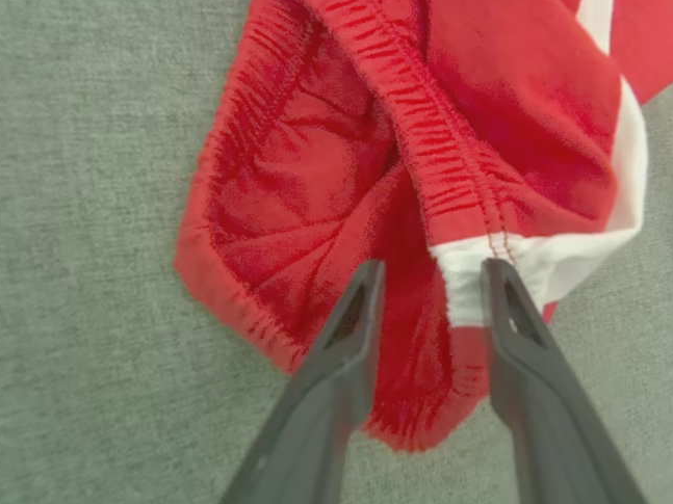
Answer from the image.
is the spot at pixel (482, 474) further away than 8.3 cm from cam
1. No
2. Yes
2
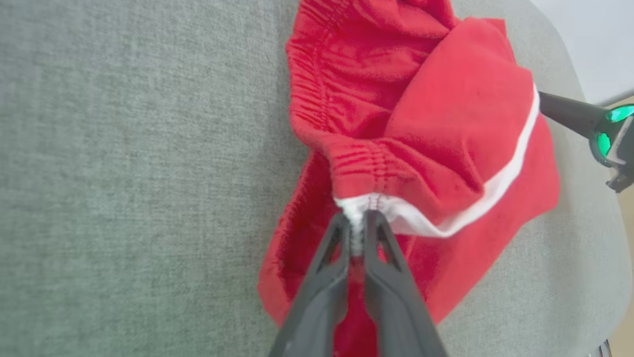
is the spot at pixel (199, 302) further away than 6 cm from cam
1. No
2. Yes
2
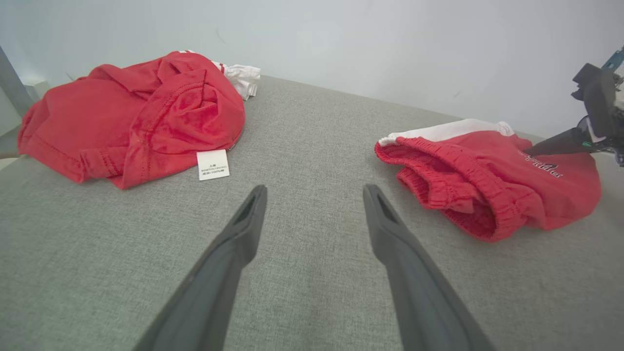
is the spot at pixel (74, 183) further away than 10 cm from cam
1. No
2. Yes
2
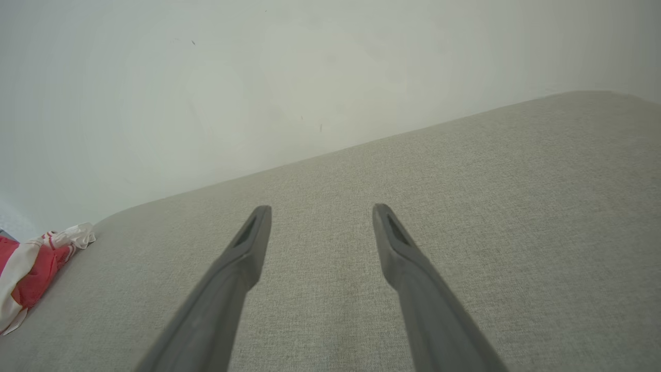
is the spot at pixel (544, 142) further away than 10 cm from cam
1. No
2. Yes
2
